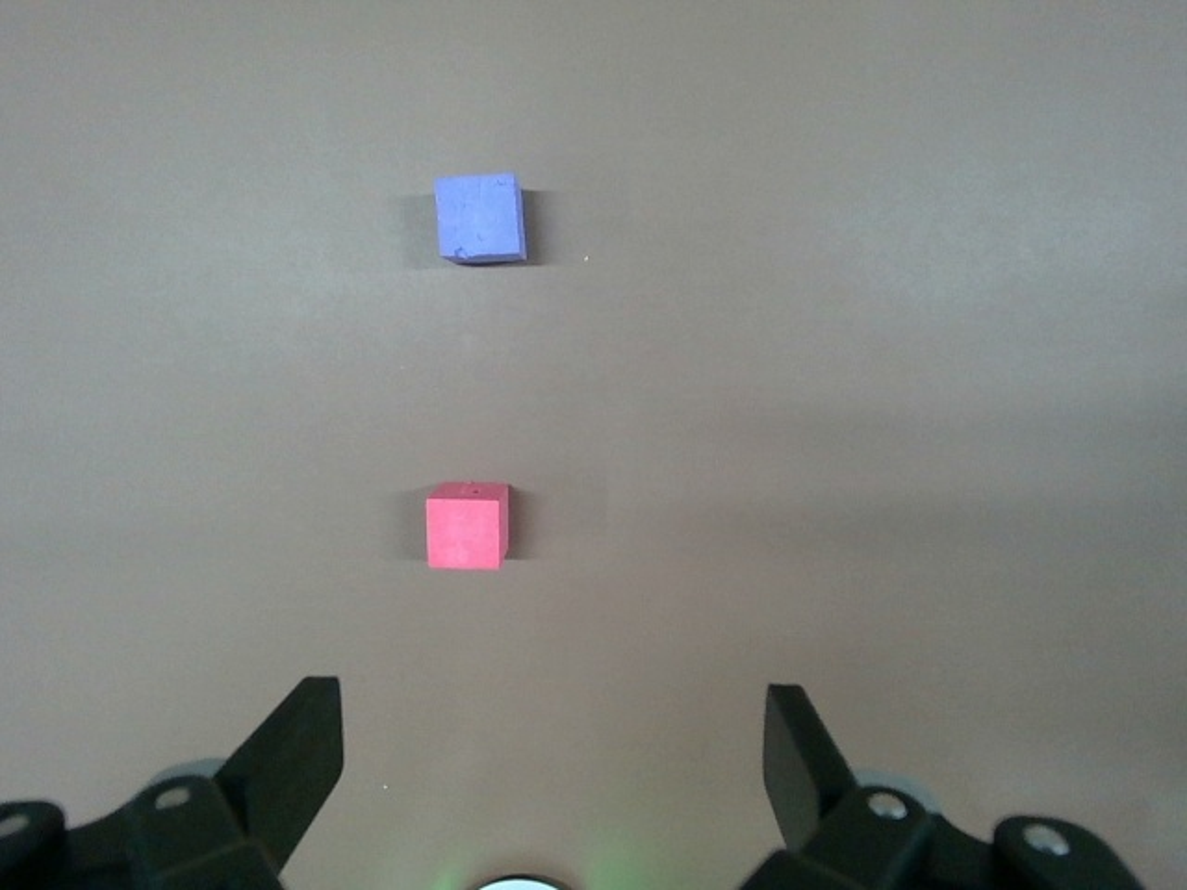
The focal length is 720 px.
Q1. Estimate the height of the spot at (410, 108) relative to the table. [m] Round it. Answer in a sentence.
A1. It's 0.00 meters up.

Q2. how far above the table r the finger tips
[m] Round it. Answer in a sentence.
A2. I'd estimate 0.47 meters.

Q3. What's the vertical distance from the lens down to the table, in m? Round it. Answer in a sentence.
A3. The camera is at 0.63 meters.

